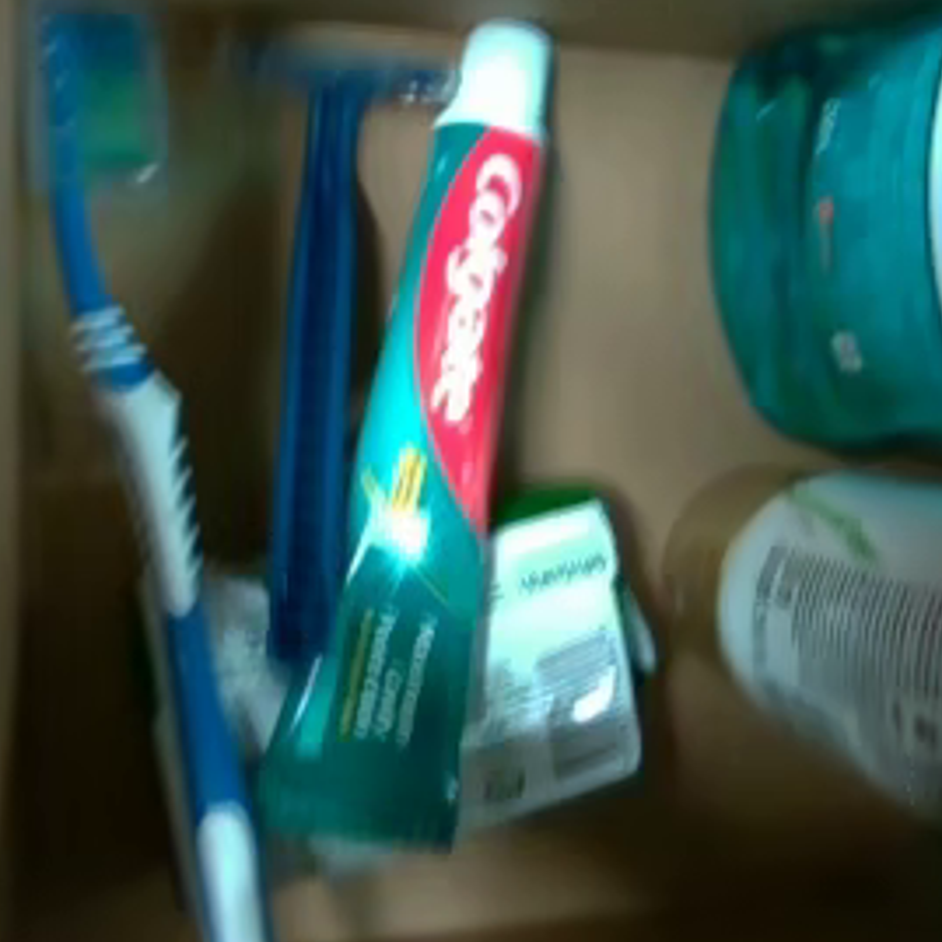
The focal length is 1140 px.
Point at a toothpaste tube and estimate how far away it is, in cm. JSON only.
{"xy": [358, 765], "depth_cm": 18.3}
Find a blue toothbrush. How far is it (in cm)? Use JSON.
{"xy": [180, 621], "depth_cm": 17.9}
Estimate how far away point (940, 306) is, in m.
0.171
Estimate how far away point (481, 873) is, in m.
0.234
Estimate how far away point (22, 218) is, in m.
0.190
